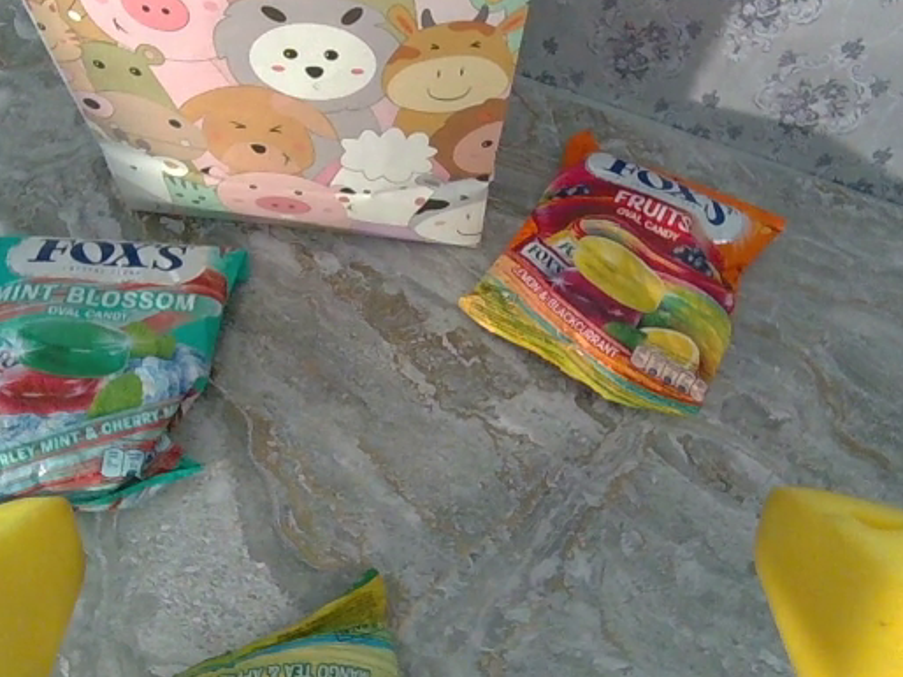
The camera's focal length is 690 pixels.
Gripper needs to line up with the red-orange packet located at (622, 275). Right or left?
A) right B) left
A
Is the teal packet located at (69, 373) to the right or left of the gripper in the image?
A) left B) right
A
Does 10 centimeters of forward motion overshoot the teal packet located at (69, 373), in terms of where the gripper's fingertips end up?
A) No B) Yes
A
